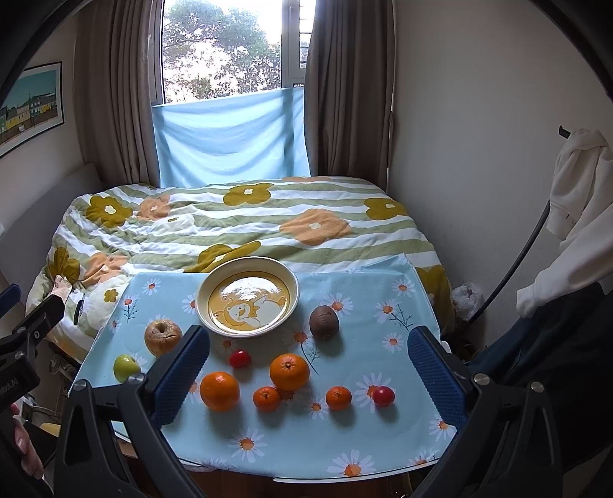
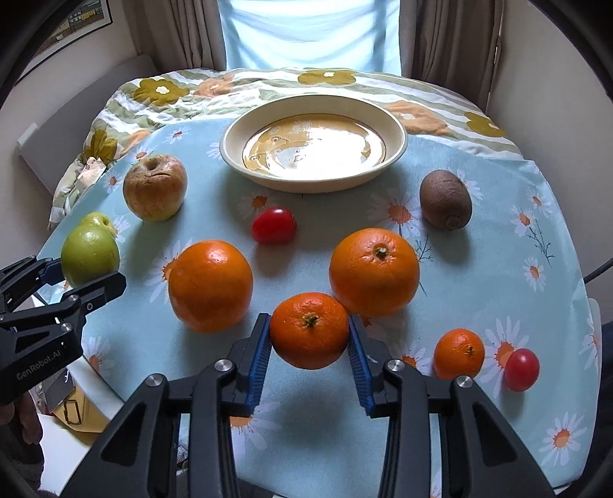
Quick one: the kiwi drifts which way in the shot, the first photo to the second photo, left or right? Right.
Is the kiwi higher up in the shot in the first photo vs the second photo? No.
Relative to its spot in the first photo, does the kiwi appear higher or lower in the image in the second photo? Higher.
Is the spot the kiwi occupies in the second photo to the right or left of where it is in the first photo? Right.
